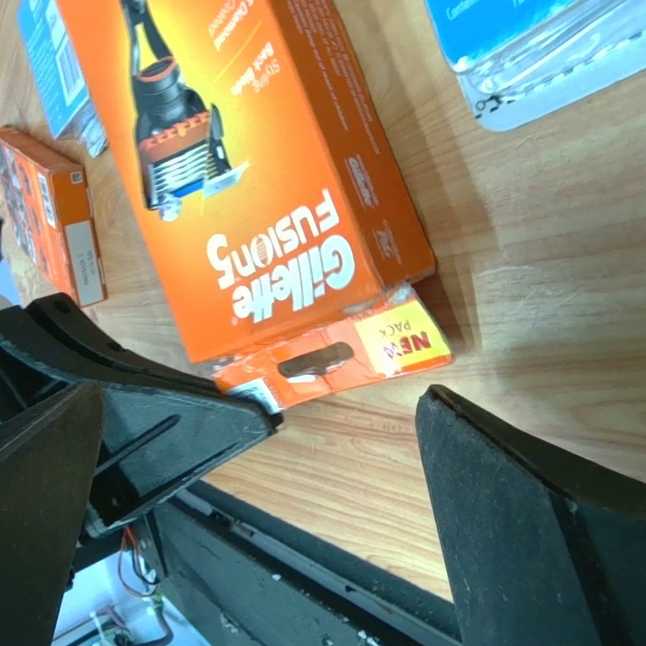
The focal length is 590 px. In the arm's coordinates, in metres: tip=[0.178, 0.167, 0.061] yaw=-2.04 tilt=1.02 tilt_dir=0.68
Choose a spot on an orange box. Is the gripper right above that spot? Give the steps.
Orange box: at (384, 345)
Spot straight below the gripper: (357, 349)
Gap right in the image ≈ 0.008 m
Gap up in the image ≈ 0.004 m
Image right, in the arm's axes = (cos(yaw), sin(yaw)) = (cos(-2.04), sin(-2.04)) = (-0.452, -0.892)
Image up, in the arm's axes = (-sin(yaw), cos(yaw)) = (0.892, -0.452)
Move = gap right * image right + gap up * image up = 0.008 * (-0.452, -0.892) + 0.004 * (0.892, -0.452) = (0.000, -0.009) m
New position = tip + move = (0.178, 0.167) + (0.000, -0.009) = (0.178, 0.158) m
Length of the move = sqrt(0.000^2 + (-0.009)^2) = 0.009 m
Lined up (within 0.02 m)? 0.009 < 0.02, so yes
